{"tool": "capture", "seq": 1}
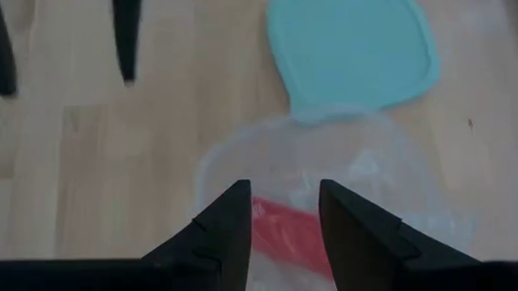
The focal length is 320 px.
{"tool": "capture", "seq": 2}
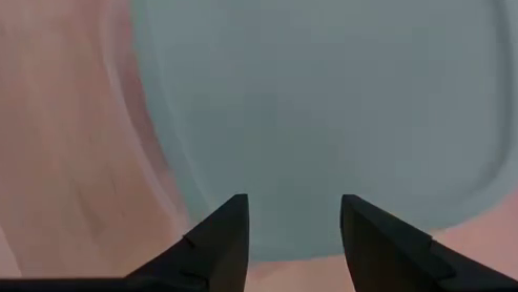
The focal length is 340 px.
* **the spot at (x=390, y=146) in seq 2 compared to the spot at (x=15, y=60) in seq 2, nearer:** the spot at (x=15, y=60) in seq 2
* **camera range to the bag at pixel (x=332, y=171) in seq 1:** 30 centimetres
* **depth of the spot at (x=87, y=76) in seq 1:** 32 centimetres
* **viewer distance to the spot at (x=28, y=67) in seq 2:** 22 centimetres
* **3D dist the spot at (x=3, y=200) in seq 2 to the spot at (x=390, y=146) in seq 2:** 29 centimetres
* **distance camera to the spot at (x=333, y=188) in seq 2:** 28 centimetres
